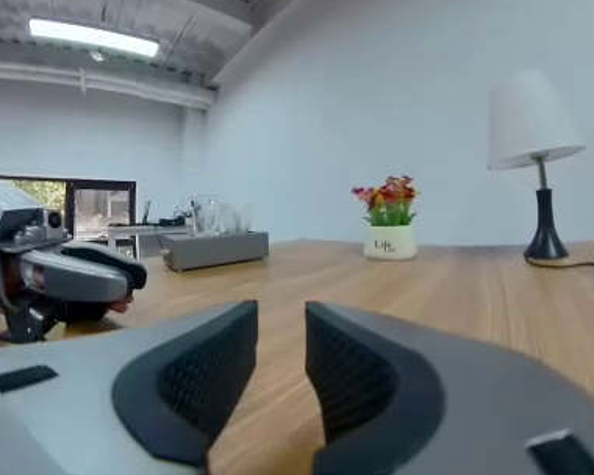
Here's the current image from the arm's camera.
In this picture, how far from the camera is point 152,182 in metres? Digits only.
=> 2.95
How far are point 250,0 and point 60,132 from each other in metres? Digits only.
=> 2.91
Point 183,160 or point 205,278: which one is farther away from the camera?
=> point 183,160
i need the depth for point 233,163
Use metres. Digits only.
=> 2.30
What's the additional depth of point 250,0 compared with point 360,8 in metres? Digits only.
=> 0.54
